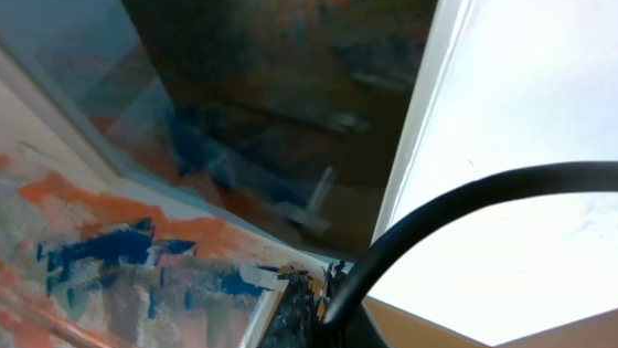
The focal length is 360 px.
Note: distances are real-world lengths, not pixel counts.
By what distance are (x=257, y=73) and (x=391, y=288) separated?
38.44 inches

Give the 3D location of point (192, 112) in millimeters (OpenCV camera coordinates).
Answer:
(-453, -241, 1396)

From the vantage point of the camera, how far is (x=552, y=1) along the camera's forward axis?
0.819 feet

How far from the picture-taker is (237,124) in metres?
1.353

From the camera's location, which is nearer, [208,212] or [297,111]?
[208,212]

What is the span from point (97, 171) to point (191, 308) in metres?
0.619

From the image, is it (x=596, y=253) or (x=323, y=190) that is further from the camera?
(x=323, y=190)

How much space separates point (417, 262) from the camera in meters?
0.716

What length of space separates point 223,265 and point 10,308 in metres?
0.635

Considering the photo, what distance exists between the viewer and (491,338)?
0.889 m

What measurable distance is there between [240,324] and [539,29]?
0.989 meters

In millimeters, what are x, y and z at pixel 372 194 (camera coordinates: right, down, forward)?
(207, 68, 1170)

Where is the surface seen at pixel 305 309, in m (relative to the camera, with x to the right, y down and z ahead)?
(-0.001, 0.029, 0.077)

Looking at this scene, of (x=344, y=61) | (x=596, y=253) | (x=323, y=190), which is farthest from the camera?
(x=344, y=61)

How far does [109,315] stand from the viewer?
103.8cm

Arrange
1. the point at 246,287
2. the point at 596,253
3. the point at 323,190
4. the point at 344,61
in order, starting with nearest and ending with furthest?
the point at 596,253
the point at 246,287
the point at 323,190
the point at 344,61

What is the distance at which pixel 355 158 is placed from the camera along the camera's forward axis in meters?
1.242

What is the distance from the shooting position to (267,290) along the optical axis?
1.058 meters

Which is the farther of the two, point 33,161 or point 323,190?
point 33,161

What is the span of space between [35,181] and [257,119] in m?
0.822

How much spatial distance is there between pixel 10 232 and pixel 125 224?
0.379 meters

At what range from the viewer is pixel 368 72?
1427 mm

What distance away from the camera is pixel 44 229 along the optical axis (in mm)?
1183
